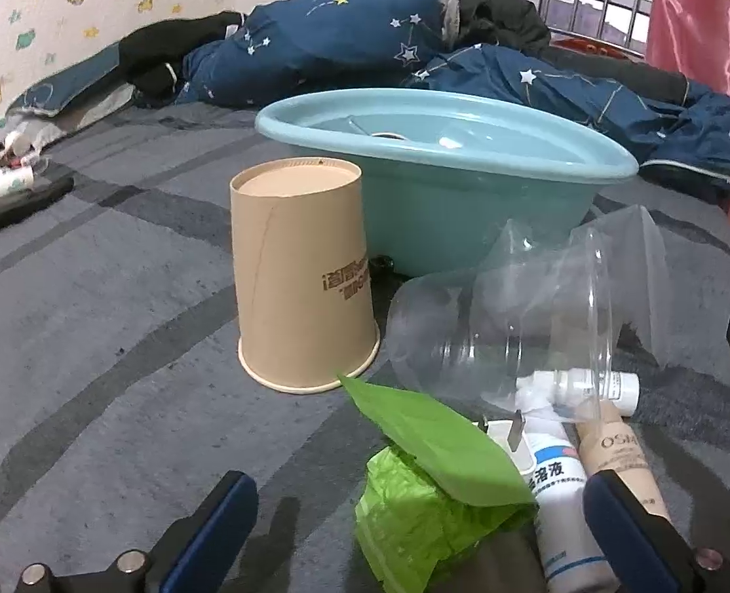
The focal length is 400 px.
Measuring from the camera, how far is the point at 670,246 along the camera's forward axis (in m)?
0.305

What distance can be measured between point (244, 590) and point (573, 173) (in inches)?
8.50

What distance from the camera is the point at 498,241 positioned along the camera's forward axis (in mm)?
191

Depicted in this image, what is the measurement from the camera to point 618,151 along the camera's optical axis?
9.48 inches

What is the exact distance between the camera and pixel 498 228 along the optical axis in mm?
198

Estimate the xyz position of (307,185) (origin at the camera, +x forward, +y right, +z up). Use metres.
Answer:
(0.147, -0.022, 0.042)

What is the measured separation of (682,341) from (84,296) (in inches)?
15.98

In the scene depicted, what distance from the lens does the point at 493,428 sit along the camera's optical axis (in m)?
0.135

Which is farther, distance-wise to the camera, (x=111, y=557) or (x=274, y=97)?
(x=274, y=97)

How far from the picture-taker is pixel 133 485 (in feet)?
0.432

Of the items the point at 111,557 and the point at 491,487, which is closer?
the point at 491,487

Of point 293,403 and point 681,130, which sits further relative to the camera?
point 681,130

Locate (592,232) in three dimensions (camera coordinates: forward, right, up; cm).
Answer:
(16.1, 10.1, 3.3)

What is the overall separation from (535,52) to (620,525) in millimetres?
828

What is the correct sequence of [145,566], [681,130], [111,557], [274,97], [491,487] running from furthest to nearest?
[274,97] > [681,130] > [111,557] > [491,487] > [145,566]

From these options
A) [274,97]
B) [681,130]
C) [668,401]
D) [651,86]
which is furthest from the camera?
[274,97]

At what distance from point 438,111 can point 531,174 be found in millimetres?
256

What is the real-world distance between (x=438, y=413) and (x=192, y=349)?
0.140 meters

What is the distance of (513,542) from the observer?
0.103 m

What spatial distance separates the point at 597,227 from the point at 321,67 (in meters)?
0.633

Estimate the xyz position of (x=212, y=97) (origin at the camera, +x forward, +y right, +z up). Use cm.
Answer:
(84.5, -37.7, 49.0)

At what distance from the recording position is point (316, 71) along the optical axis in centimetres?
64.8

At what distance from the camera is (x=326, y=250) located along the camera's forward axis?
15.0 centimetres
